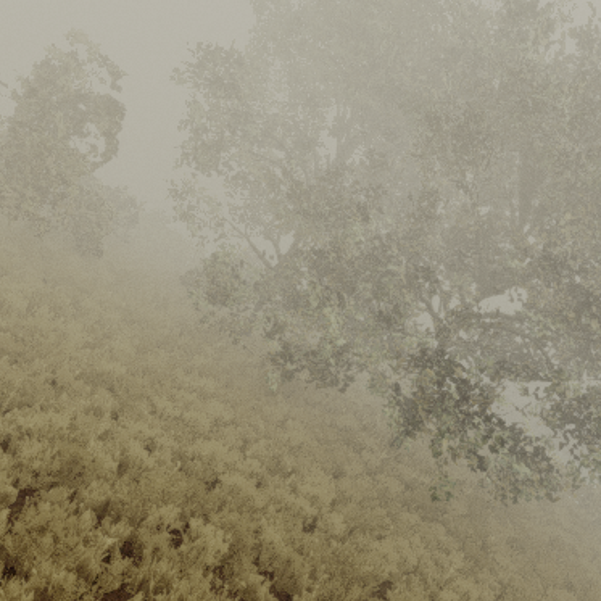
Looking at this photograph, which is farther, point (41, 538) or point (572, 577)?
point (572, 577)

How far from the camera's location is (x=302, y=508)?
9.14 m

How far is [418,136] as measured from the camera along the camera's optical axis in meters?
13.2

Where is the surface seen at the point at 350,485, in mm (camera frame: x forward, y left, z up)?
(10333, -994, -3661)

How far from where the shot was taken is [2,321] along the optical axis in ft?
32.0

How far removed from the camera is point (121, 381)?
9.26 m

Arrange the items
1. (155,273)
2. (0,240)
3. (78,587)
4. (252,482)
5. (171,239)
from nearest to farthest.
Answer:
(78,587)
(252,482)
(0,240)
(155,273)
(171,239)

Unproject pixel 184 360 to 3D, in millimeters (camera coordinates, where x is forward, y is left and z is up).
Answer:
(12980, 2907, -1480)

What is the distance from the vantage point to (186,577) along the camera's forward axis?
556 cm

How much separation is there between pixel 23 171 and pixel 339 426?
11.5 metres

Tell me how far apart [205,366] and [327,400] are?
4.82m

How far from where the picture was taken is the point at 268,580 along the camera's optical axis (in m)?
6.47

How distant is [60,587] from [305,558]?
374cm

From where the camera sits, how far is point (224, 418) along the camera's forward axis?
11.0m

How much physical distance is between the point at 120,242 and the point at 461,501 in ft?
60.3

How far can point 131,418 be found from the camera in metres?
8.57

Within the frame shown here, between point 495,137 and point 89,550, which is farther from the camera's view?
point 495,137

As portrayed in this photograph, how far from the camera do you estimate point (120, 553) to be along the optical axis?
5.54 metres

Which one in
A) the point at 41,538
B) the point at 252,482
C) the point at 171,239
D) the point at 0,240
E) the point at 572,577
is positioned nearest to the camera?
the point at 41,538

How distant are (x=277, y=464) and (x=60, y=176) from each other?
422 inches

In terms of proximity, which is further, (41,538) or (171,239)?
(171,239)

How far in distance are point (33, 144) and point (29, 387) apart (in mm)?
9364

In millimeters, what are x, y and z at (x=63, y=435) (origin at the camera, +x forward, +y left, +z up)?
(7305, 3330, -1895)
